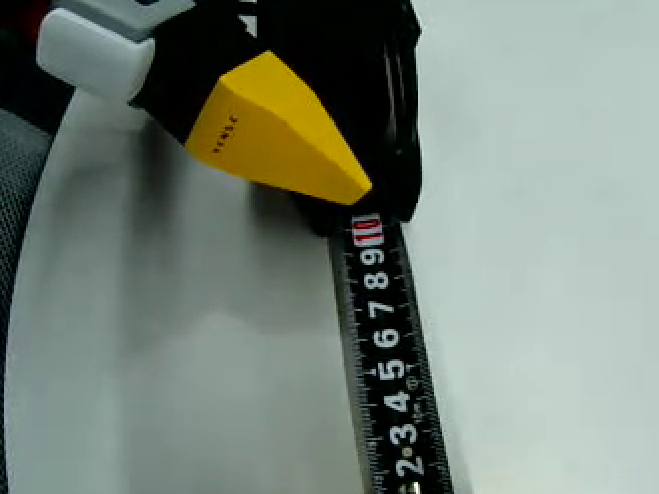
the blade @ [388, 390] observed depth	11.8cm
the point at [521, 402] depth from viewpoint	12.3cm
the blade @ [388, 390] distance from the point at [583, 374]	7.0cm
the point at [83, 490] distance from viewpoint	13.9cm
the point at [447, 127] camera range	17.7cm
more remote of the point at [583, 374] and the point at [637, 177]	The point at [637, 177]
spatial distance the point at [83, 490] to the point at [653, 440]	22.9cm
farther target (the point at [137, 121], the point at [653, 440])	The point at [137, 121]
